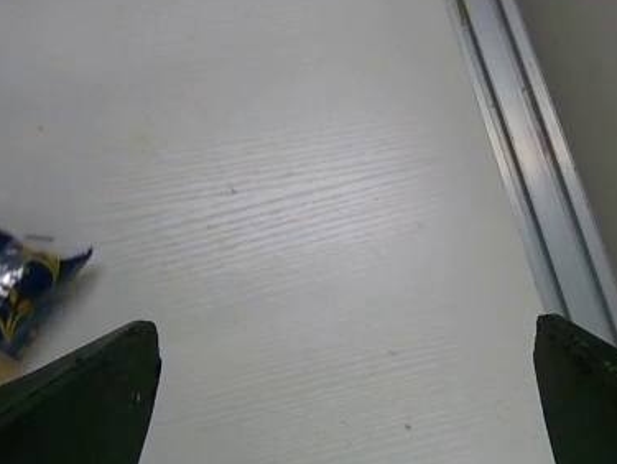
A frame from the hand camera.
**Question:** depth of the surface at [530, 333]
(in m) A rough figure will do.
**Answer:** 0.41 metres

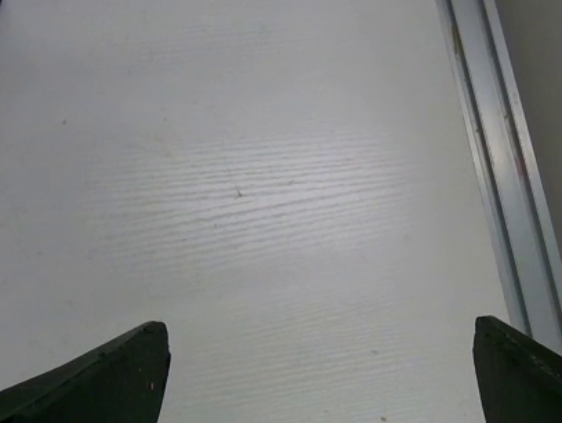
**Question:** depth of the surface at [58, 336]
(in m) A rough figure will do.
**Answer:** 0.35 metres

